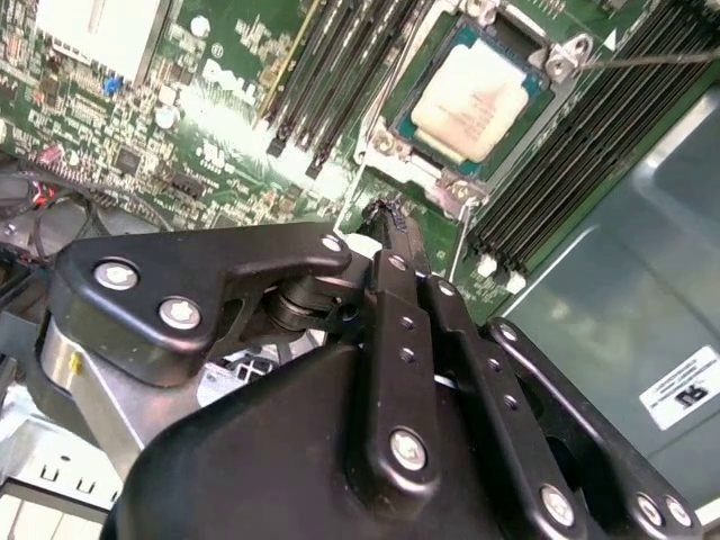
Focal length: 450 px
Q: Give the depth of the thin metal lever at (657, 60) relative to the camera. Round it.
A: Approx. 19 cm.
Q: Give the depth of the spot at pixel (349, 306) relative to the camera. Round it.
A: Approx. 12 cm.
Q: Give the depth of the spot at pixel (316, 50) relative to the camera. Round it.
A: Approx. 20 cm.
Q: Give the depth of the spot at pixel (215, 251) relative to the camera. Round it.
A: Approx. 9 cm.
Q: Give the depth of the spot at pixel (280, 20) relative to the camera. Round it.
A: Approx. 20 cm.
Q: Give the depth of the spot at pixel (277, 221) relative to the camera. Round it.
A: Approx. 25 cm.
